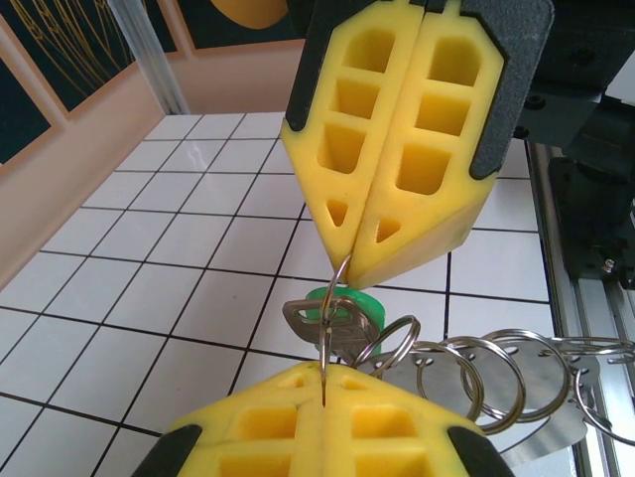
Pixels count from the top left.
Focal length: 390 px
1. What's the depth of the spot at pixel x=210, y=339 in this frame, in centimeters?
The spot at pixel x=210, y=339 is at a depth of 43.7 cm.
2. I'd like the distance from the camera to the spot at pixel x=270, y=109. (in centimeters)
The camera sees the spot at pixel x=270, y=109 at a depth of 84.6 cm.
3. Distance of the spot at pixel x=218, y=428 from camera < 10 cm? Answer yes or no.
Yes
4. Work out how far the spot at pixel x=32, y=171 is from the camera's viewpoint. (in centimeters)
The distance between the lens and the spot at pixel x=32, y=171 is 61.8 cm.
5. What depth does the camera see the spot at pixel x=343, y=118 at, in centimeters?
Along the camera's viewing axis, the spot at pixel x=343, y=118 is 9.1 cm out.
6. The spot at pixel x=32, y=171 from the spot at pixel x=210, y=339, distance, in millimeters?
The actual distance between the spot at pixel x=32, y=171 and the spot at pixel x=210, y=339 is close to 439 mm.
